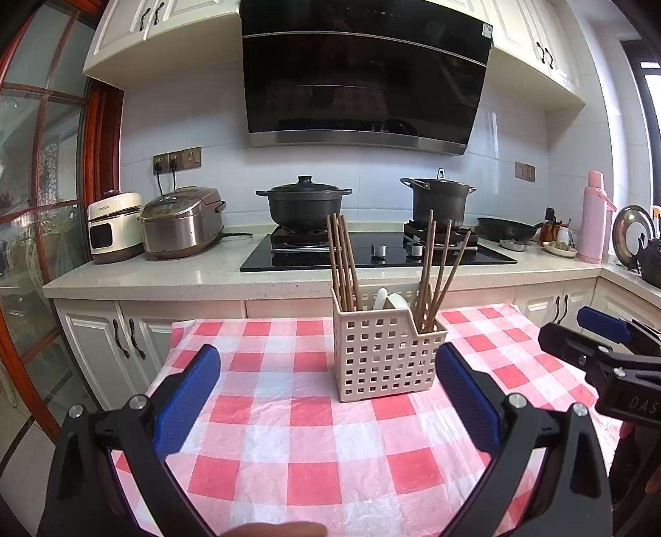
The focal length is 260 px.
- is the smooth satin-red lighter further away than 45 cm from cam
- I don't see the smooth satin-red lighter anywhere in the frame.
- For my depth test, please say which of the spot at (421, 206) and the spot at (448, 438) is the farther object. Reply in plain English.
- the spot at (421, 206)
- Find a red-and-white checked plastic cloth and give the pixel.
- (311, 456)
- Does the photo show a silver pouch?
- No
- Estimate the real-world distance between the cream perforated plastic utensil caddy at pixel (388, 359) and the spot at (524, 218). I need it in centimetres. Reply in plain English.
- Estimated: 140.5 cm.
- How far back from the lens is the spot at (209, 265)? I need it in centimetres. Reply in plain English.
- Depth: 65.0 cm.
